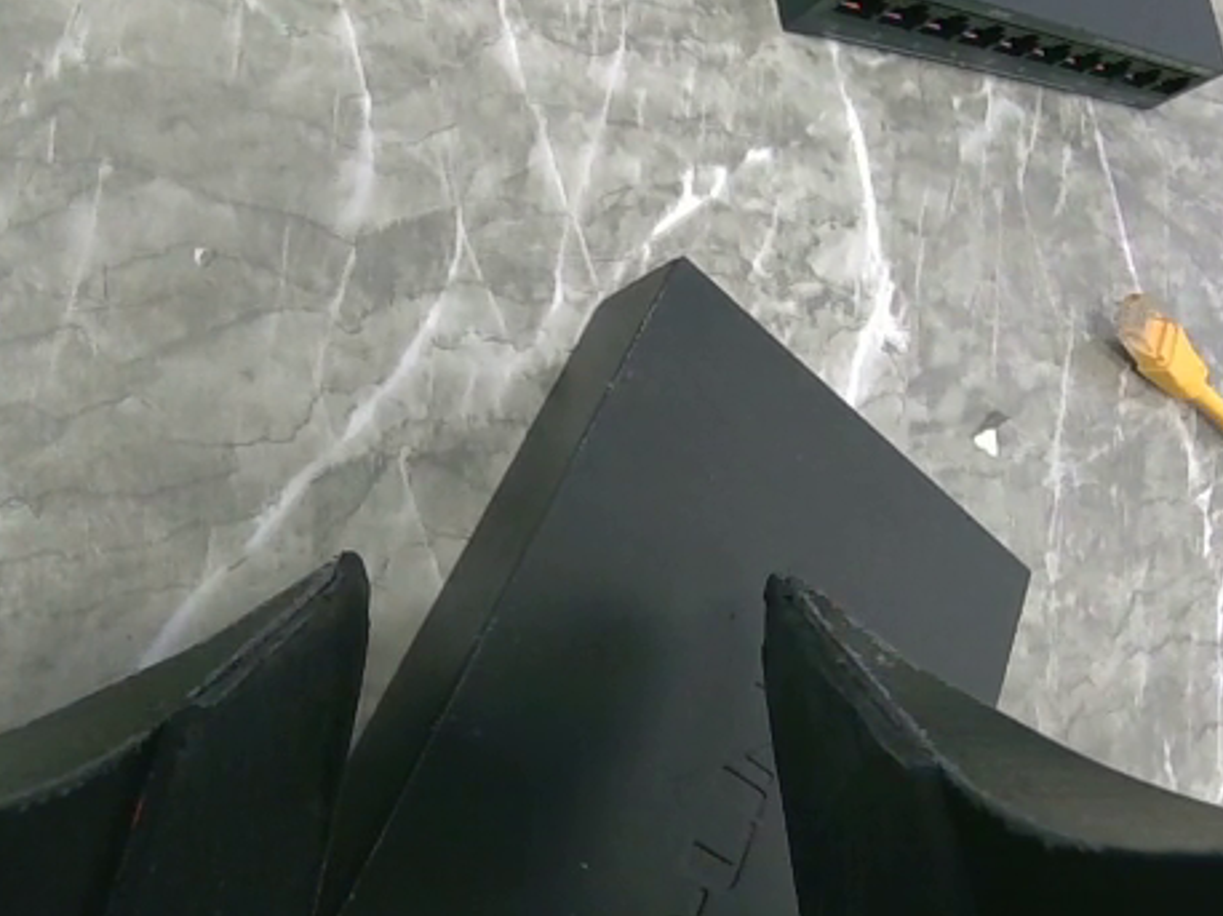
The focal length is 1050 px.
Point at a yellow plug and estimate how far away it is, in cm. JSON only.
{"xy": [1160, 348], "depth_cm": 28.8}
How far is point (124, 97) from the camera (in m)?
0.154
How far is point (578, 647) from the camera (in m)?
0.150
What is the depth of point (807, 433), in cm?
18.4
